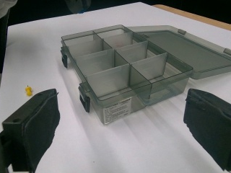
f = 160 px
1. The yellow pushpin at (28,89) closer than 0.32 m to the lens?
yes
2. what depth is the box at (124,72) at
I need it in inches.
8.4 in
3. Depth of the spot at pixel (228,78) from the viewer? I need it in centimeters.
25.0 cm
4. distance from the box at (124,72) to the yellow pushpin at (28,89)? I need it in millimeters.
145 mm
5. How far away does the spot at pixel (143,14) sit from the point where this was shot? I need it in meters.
0.503 m
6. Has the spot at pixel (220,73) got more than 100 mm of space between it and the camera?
yes
